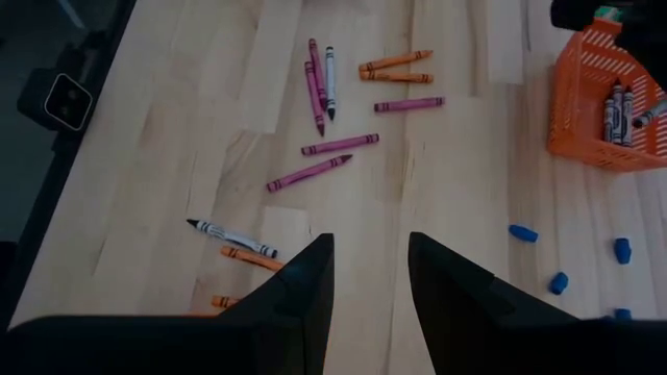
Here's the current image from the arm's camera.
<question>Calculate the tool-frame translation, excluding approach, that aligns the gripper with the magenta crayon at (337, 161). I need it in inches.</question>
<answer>0.4 in to the left / 1.6 in down</answer>
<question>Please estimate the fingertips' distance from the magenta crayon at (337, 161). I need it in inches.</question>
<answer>about 9.6 in</answer>
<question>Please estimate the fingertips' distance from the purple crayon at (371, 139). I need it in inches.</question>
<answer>about 10.2 in</answer>
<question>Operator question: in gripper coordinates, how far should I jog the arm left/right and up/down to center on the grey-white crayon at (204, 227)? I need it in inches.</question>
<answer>5.3 in to the left / 3.6 in down</answer>
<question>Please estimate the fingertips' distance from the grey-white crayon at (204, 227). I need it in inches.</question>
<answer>about 9.9 in</answer>
